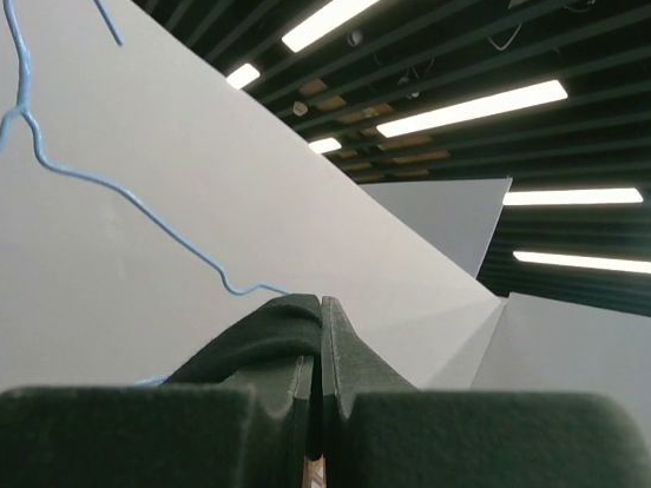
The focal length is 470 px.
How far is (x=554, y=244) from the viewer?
3.036 m

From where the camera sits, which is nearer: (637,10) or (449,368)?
(449,368)

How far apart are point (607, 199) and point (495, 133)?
642 millimetres

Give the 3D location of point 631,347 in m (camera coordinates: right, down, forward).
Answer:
(0.452, 0.153, 0.678)

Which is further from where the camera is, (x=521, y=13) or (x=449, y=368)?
(x=521, y=13)

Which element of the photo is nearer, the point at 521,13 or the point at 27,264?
the point at 27,264

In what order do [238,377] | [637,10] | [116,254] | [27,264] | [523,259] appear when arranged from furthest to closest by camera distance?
[523,259], [637,10], [116,254], [27,264], [238,377]

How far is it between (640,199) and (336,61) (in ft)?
5.363

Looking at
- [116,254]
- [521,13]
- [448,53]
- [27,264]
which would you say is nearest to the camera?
[27,264]

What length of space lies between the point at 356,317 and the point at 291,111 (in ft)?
8.508

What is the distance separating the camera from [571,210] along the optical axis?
8.746 ft

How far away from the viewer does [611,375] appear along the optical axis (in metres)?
0.677

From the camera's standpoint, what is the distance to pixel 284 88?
2873 mm

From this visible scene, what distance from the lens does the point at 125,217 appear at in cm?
54.1

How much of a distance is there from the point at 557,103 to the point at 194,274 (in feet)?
6.064

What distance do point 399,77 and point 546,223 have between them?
1348mm

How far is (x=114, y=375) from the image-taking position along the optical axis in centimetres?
54.2

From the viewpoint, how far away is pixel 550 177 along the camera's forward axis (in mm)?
2430

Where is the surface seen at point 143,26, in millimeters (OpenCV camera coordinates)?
(-213, -255, 539)

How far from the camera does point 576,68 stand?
1.737m

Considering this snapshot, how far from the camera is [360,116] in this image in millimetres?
2807

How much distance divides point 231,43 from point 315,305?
9.618 ft

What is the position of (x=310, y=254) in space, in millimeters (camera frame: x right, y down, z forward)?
(-21, 15, 669)
